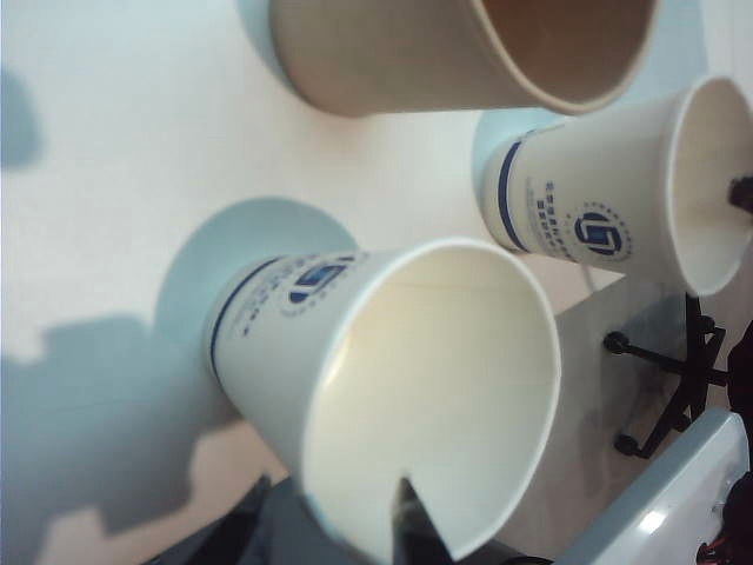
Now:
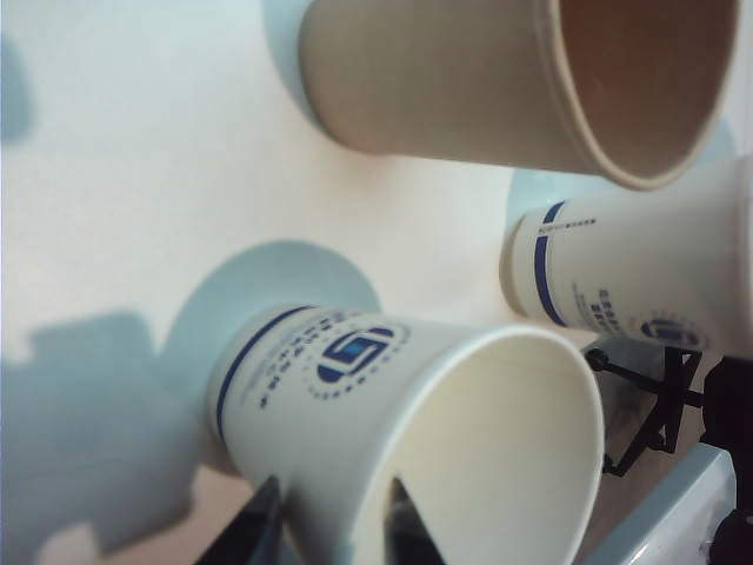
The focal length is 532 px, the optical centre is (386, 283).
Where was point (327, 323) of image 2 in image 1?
[302, 262]
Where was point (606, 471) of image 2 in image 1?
[631, 452]
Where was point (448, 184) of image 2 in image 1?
[424, 143]
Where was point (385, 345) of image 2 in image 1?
[345, 266]
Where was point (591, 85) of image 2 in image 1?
[537, 29]
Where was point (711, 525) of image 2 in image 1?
[723, 487]
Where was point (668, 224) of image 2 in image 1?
[625, 161]
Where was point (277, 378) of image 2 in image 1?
[257, 310]
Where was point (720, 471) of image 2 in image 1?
[731, 433]
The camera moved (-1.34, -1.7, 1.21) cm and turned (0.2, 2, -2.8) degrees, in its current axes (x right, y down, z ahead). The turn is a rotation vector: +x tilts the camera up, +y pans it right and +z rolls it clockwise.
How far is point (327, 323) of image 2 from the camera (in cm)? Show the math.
Match in image 1: (302, 262)
Lens distortion: small
With the camera's turn undone = (302, 262) rotated by (-0.2, -2, 2.8) degrees = (284, 259)
Parallax in y = 259 - 323 = -64 px
Pixels from centre = 259 - 283 = -24 px
Depth = (focal length * move down - pixels from centre * move ahead) / parallax = (532 * (-1.7) - (-24) * 1.21) / (-64) = (-904.4 - (-29.04)) / (-64) = -875.36 / (-64) = 13.7 cm
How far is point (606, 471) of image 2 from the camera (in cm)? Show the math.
Match in image 1: (631, 452)
Lens distortion: small
With the camera's turn undone = (631, 452) rotated by (-0.2, -2, 2.8) degrees = (601, 463)
Parallax in y = 463 - 471 = -8 px, too small to triangulate
Depth ~ 179.7 cm
